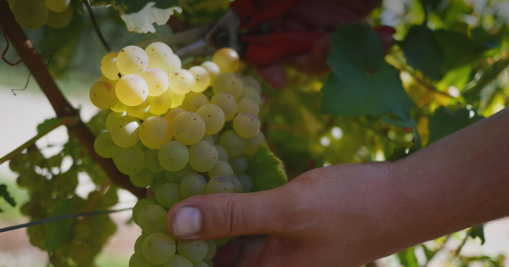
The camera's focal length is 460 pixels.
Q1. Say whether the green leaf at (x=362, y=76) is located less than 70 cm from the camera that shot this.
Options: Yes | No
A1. Yes

